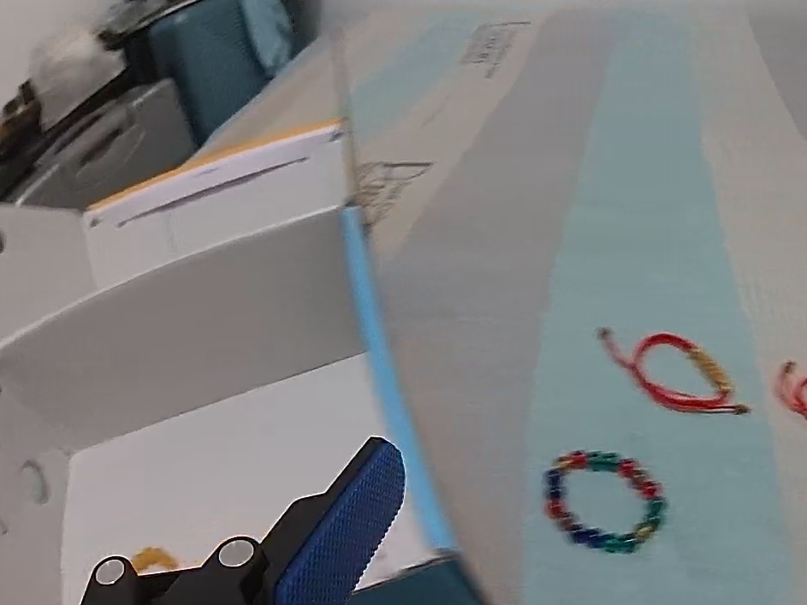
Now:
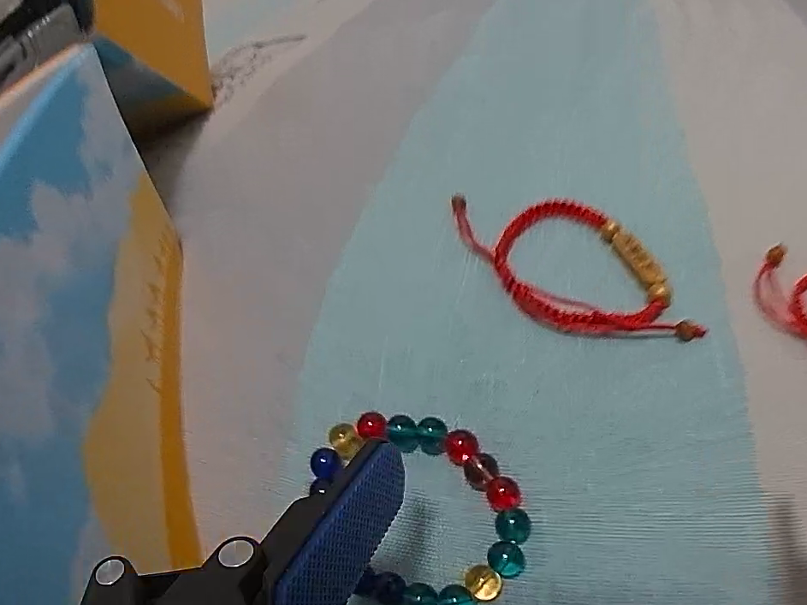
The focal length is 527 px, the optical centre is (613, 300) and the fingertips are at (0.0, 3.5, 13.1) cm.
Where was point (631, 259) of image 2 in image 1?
[708, 369]
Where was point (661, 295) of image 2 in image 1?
[727, 390]
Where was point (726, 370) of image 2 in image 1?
[762, 432]
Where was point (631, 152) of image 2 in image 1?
[703, 297]
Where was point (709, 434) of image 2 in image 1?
[753, 462]
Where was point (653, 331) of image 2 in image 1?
[722, 409]
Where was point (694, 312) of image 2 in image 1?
[744, 399]
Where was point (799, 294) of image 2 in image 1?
[800, 388]
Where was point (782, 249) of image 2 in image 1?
[793, 363]
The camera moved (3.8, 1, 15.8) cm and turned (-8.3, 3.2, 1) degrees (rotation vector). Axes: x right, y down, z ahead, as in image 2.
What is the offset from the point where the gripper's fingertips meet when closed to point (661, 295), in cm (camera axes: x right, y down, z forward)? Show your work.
Same point in image 1: (727, 390)
Lens distortion: too large to triangulate
Depth ~ 18.1 cm
Right of the camera = (x - centre x) * depth / focal length = (661 - 613) * 18.1 / 527 = 1.6 cm
Down from the camera = (y - centre y) * depth / focal length = (295 - 300) * 18.1 / 527 = -0.2 cm
From the fingertips = (right, down, depth) - fingertips = (1.6, -0.2, 18.1) - (0.0, 3.5, 13.1) = (1.6, -3.7, 5.0) cm
Between the fingers? no
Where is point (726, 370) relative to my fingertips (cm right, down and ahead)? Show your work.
Same point in image 1: (762, 432)
Lens distortion: too large to triangulate
Depth ~ 16.8 cm
Right of the camera = (x - centre x) * depth / focal length = (726 - 613) * 16.8 / 527 = 3.6 cm
Down from the camera = (y - centre y) * depth / focal length = (370 - 300) * 16.8 / 527 = 2.2 cm
From the fingertips = (right, down, depth) - fingertips = (3.6, 2.2, 16.8) - (0.0, 3.5, 13.1) = (3.6, -1.3, 3.7) cm
Between the fingers? no
